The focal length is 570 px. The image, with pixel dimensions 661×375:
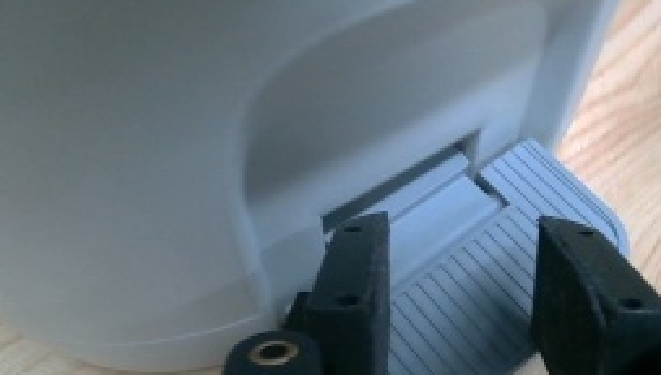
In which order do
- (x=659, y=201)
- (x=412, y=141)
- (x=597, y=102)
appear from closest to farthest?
(x=412, y=141) → (x=659, y=201) → (x=597, y=102)

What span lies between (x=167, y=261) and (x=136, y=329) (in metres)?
0.021

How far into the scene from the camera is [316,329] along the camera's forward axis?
0.073 metres

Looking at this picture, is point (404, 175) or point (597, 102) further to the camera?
point (597, 102)

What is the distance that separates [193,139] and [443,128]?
0.186 feet

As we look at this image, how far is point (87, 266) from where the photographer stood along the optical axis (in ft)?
0.280

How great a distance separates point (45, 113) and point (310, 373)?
0.040m

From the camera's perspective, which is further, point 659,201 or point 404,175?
point 659,201

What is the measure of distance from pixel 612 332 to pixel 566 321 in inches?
0.52

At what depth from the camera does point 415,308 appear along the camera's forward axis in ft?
0.327

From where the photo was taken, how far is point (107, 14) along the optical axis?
57 millimetres

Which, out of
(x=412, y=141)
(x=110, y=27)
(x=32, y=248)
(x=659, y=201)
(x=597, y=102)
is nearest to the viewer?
(x=110, y=27)

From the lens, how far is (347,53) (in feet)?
0.243

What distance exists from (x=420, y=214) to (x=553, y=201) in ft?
0.094

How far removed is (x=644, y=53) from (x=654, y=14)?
26mm

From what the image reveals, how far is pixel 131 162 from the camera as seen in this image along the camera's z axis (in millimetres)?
71

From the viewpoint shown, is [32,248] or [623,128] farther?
[623,128]

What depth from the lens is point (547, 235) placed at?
86mm

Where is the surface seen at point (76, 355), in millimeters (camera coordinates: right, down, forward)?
(-48, 33, 114)

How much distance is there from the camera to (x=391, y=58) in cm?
8.2

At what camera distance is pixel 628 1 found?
205mm

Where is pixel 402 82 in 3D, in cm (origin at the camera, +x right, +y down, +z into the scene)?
(1.2, -1.6, 9.0)

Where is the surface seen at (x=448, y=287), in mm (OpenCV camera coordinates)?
(22, 19, 102)
